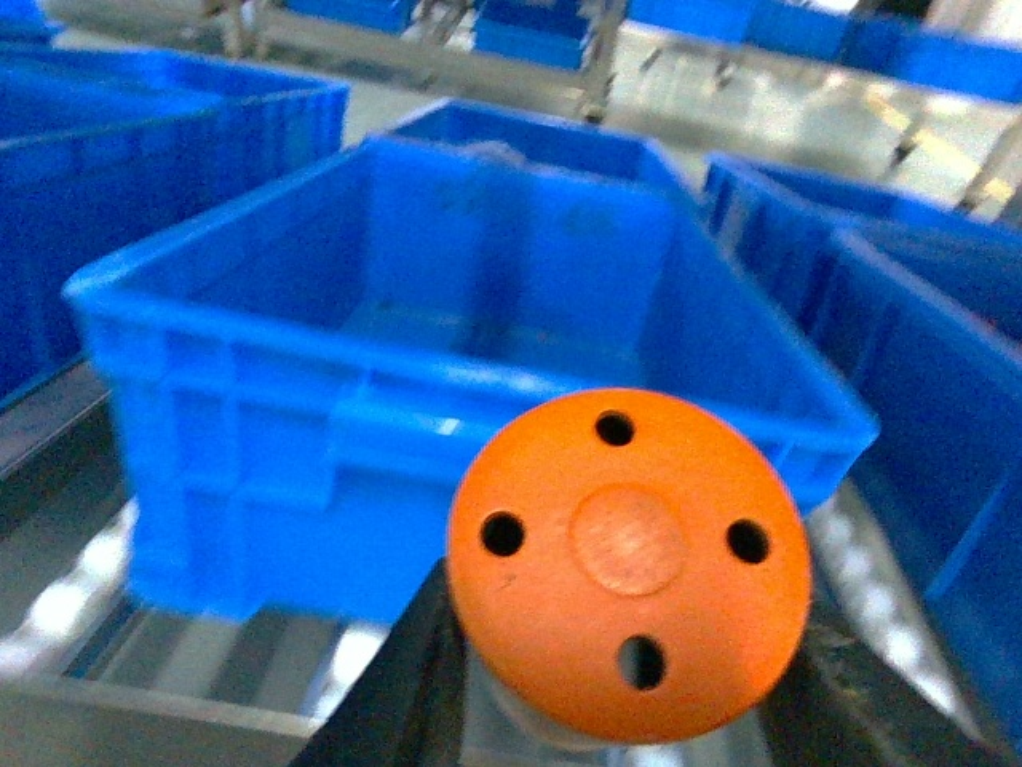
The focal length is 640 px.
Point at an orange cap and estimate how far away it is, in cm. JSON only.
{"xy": [628, 560], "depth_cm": 6.8}
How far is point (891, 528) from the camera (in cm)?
47.6
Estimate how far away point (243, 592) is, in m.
0.29
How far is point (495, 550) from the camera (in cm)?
7.2
